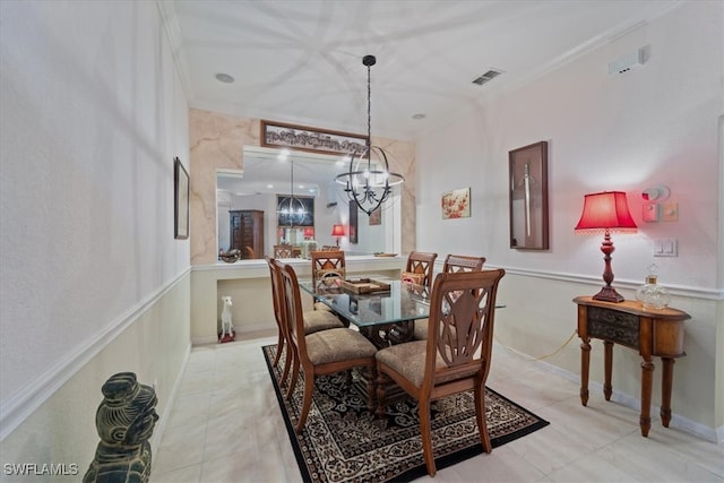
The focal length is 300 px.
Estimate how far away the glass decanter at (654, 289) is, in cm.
199.1
